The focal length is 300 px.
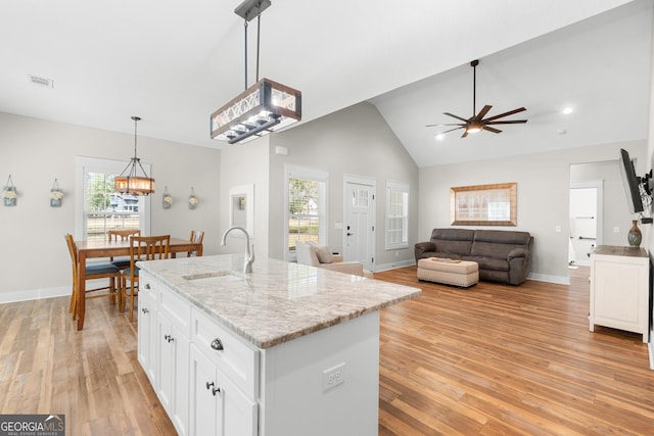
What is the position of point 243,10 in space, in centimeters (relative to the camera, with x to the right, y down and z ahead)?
(-57, -142, 204)

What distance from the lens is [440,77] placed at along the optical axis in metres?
5.32

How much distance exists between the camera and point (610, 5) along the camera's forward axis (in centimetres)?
189

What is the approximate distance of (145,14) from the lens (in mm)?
2104

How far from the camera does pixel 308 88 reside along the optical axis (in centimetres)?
325

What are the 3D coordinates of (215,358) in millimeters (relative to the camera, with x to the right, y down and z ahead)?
(-474, 597, 1258)

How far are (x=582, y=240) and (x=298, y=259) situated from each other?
8.05 metres

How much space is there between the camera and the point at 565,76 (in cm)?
464

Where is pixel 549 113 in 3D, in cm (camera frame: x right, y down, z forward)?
(399, -187, 533)

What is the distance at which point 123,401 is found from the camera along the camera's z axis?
2.04 metres

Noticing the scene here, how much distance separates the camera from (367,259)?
259 inches

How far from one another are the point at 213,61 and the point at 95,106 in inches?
90.3

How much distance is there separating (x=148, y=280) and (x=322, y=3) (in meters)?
2.30

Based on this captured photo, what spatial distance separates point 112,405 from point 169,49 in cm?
277

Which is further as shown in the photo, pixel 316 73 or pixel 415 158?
pixel 415 158

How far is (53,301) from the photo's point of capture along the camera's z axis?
4312 millimetres

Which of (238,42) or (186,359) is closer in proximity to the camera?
(186,359)

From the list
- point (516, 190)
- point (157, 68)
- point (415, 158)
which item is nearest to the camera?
point (157, 68)

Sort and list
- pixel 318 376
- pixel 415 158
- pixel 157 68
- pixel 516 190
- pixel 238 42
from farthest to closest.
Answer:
pixel 415 158 > pixel 516 190 > pixel 157 68 > pixel 238 42 > pixel 318 376

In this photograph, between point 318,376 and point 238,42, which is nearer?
point 318,376

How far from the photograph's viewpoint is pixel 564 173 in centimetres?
586

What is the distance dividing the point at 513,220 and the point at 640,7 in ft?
12.9

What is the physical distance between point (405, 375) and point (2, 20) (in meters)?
4.05
